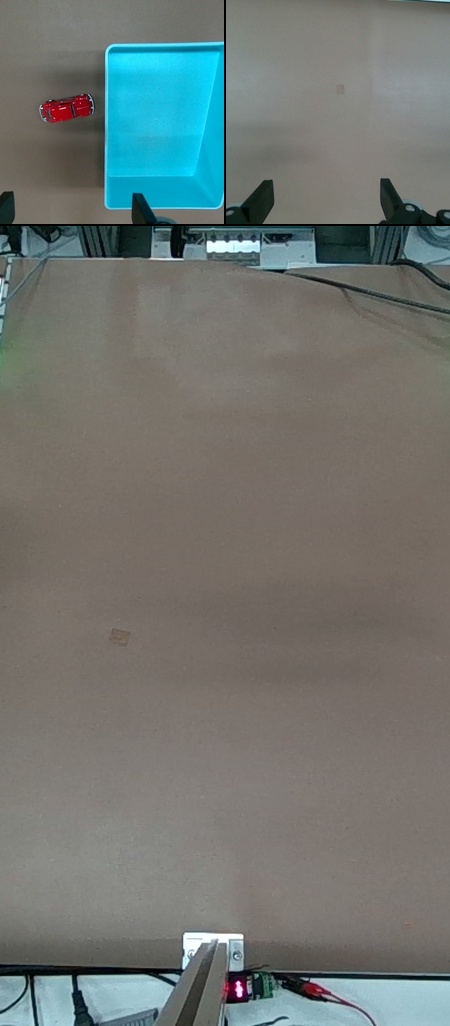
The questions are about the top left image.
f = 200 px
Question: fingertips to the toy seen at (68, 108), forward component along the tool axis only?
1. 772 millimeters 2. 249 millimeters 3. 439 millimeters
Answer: 2. 249 millimeters

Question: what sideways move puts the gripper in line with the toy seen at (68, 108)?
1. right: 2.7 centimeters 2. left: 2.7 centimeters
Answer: 2. left: 2.7 centimeters

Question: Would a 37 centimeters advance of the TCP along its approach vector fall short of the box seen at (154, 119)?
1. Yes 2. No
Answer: 2. No

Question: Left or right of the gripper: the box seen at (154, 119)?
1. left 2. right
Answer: 2. right

